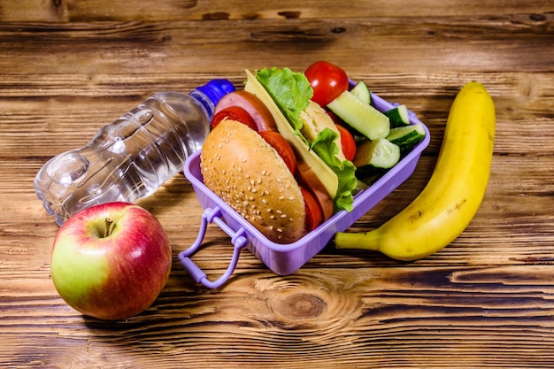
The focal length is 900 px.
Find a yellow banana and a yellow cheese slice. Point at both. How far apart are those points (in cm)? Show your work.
Yellow banana: at (442, 186), depth ≈ 62.9 cm
Yellow cheese slice: at (293, 137), depth ≈ 57.8 cm
Gap in the image plane ≈ 11.0 cm
Depth gap = 62.9 - 57.8 = 5.1 cm
Total distance = √(gap in the image plane² + depth gap²) = √(11.0² + 5.1²) = 12.1 cm
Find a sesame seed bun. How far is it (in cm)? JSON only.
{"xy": [254, 181], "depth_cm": 55.7}
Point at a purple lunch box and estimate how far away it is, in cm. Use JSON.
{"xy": [306, 243], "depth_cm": 57.1}
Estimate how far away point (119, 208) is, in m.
0.583
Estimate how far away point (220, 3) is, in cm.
81.9
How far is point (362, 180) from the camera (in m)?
0.616
